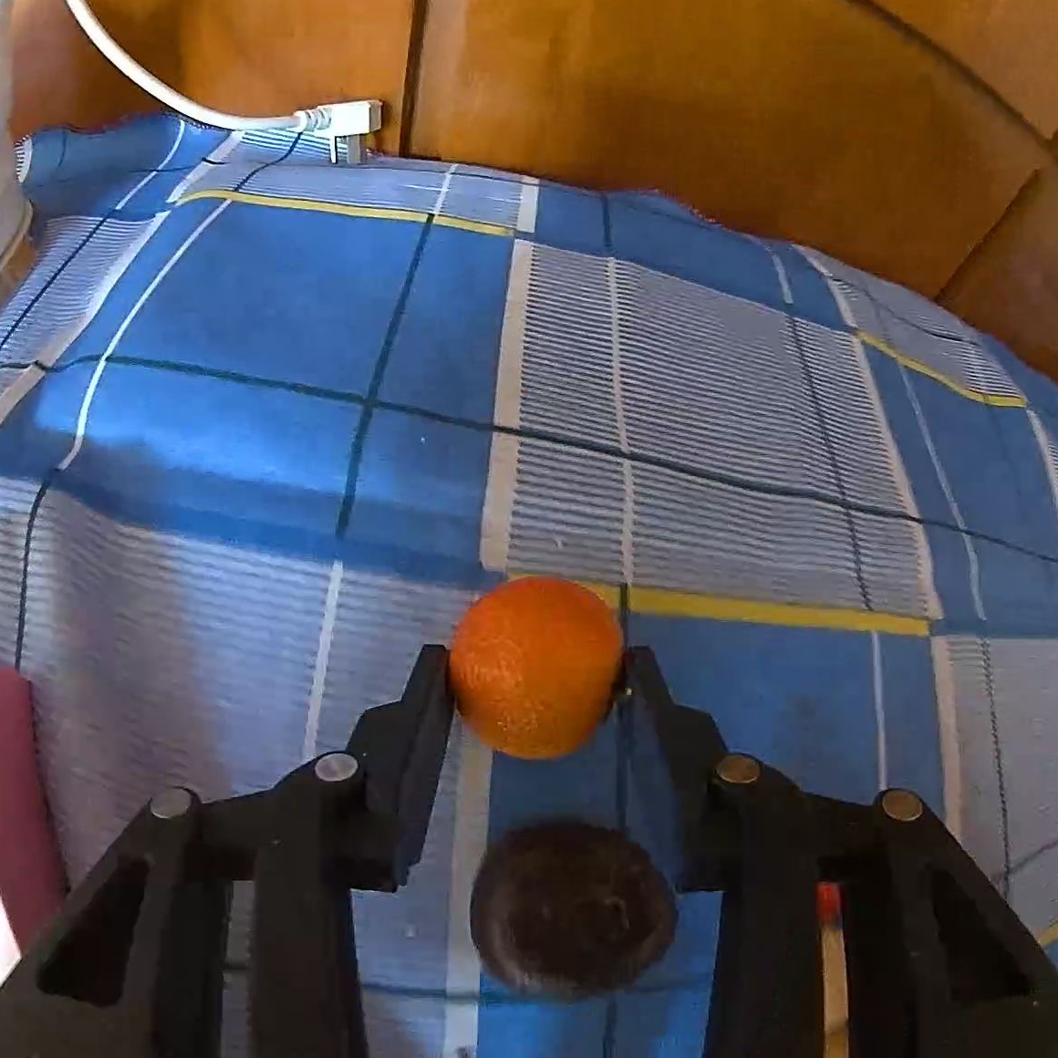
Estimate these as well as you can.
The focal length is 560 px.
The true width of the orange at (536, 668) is 3.4 centimeters.
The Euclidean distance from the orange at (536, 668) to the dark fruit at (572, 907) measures 5.2 centimeters.
